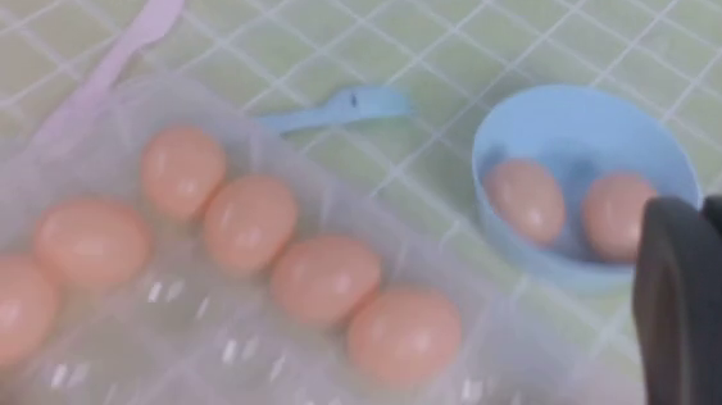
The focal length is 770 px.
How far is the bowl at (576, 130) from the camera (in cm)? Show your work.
Real span ≈ 11.2 cm
Opposite edges: (506, 255), (639, 109)
Span in the image = √((639 − 506)² + (255 − 109)²) = 197 px
Distance from the camera = focal length × real span ÷ span in the image = 770 × 11.2 ÷ 197 = 43.8 cm
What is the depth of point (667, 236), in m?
0.10
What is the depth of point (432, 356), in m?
0.35
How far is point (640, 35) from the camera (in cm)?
53.8
